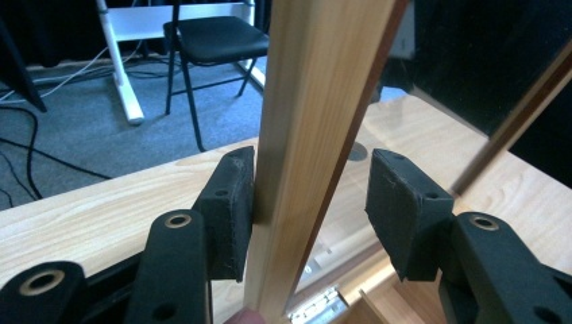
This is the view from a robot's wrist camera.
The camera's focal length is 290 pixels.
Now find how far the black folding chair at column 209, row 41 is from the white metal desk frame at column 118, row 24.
Looks like 62.3 centimeters.
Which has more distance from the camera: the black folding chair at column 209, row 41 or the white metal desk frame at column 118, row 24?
I'd go with the white metal desk frame.
